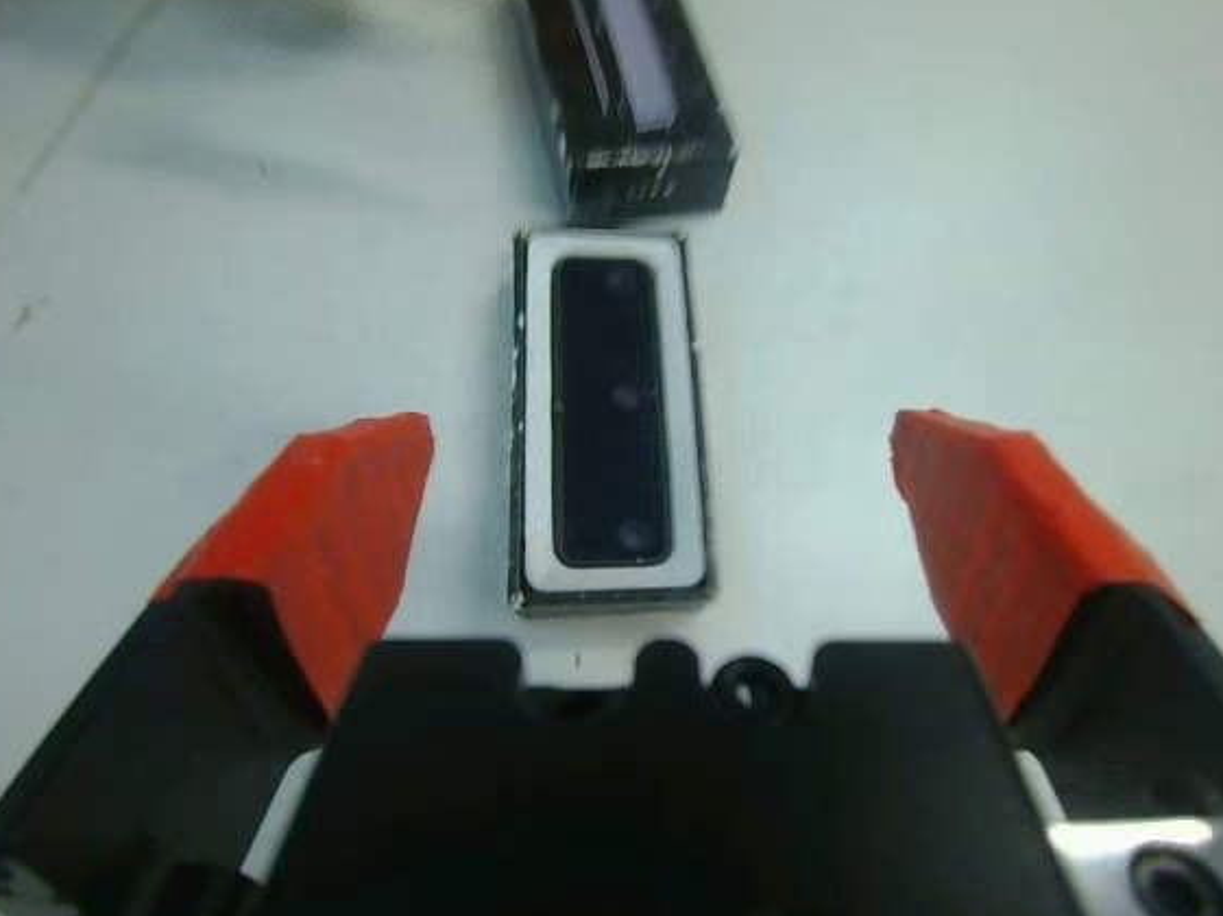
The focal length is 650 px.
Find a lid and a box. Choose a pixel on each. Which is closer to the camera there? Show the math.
Lid: at (620, 73), depth ≈ 19.8 cm
Box: at (533, 450), depth ≈ 15.8 cm
Depths: 15.8 < 19.8
Closer: box
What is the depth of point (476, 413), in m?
0.182
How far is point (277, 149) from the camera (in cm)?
20.3
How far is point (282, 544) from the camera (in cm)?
7.6
